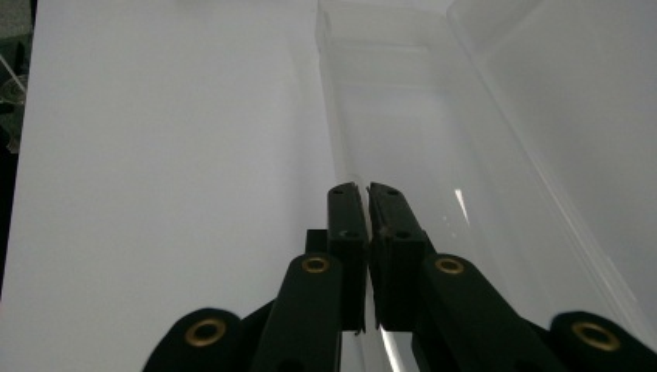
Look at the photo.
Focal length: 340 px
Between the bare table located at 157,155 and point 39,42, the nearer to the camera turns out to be the bare table located at 157,155.
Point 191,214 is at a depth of 14.4 centimeters.
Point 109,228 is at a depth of 14.0 centimeters.
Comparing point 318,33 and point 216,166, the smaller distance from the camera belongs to point 216,166.
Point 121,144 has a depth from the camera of 16.0 centimeters.
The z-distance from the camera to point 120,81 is 18.0 centimeters.
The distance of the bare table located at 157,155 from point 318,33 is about 11.4 centimeters.
